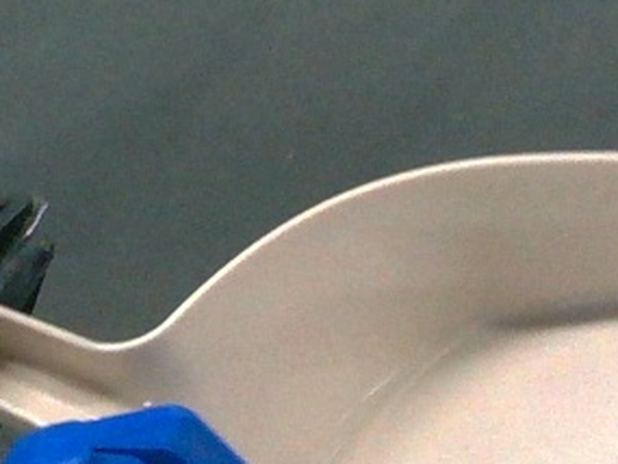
1. Check whether the distance from the camera to the spot at pixel [504, 436] is below 54 cm. (yes/no)
Yes.
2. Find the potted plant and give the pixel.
Not in view.
3. i need the depth for the tray seen at [547, 308]
(Unit: centimetres) Digits only.
24.3
4. How far from the camera would you say the spot at pixel [497, 384] is, in centimetres? Digits only.
24.2
